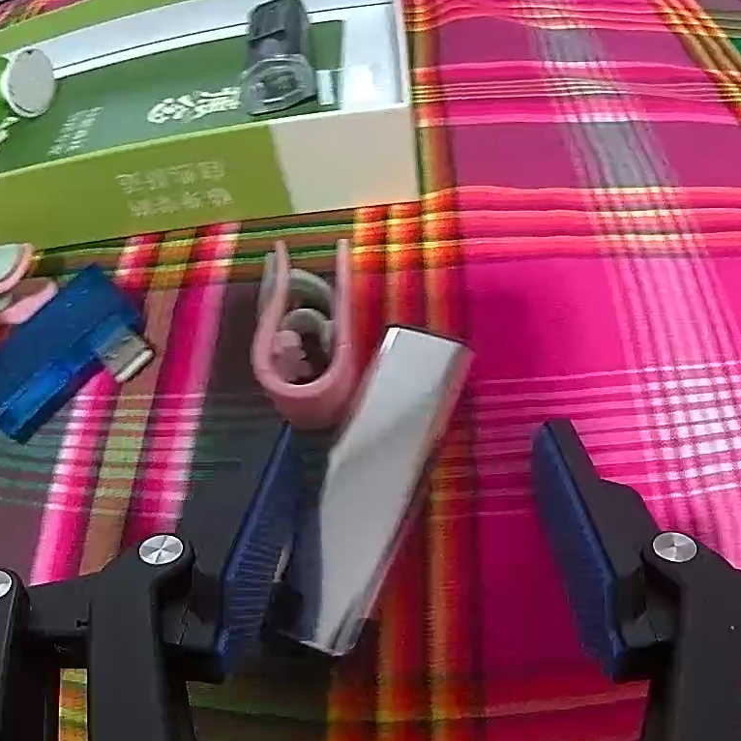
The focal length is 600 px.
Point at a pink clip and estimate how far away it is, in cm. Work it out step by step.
Position in the image: (294, 301)
Endpoints: (255, 336), (353, 333)
Size in the image = sqrt((353 - 255)**2 + (336 - 333)**2) = 98 px
Real size ~ 2.2 cm
Distance from the camera = focal length * real size / size in the image = 600 * 2.2 / 98 = 13.5 cm
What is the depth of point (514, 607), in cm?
10.4
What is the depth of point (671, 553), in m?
0.073
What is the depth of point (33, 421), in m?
0.133
